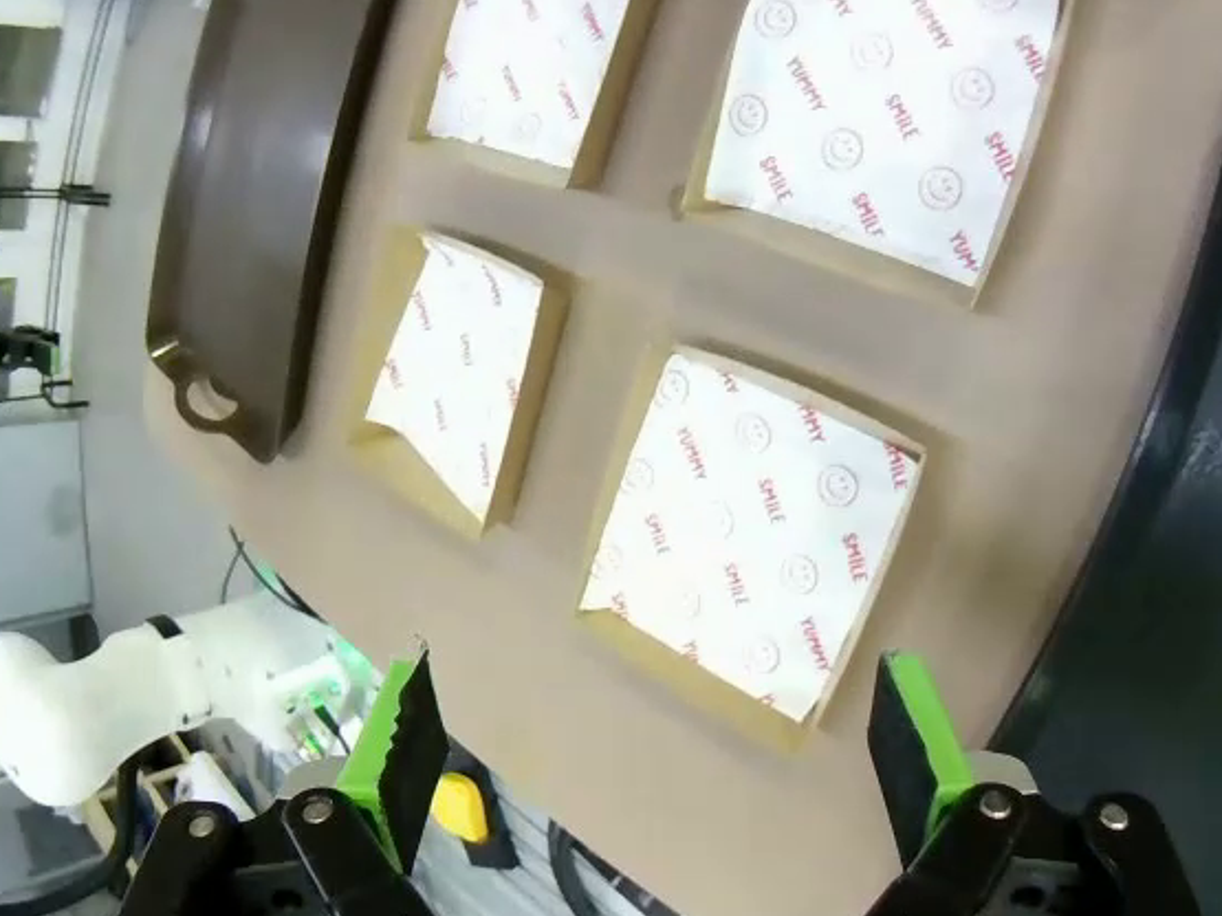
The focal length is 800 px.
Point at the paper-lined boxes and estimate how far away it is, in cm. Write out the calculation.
Location: (758, 538)
Endpoints: (673, 685), (802, 385)
Size in the image = sqrt((802 - 673)^2 + (685 - 385)^2) = 327 px
Physical size ≈ 15.0 cm
Distance = focal length * physical size / size in the image = 800 * 15.0 / 327 = 36.7 cm
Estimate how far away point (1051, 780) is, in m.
0.279
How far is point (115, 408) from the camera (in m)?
2.992
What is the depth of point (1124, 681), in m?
0.261
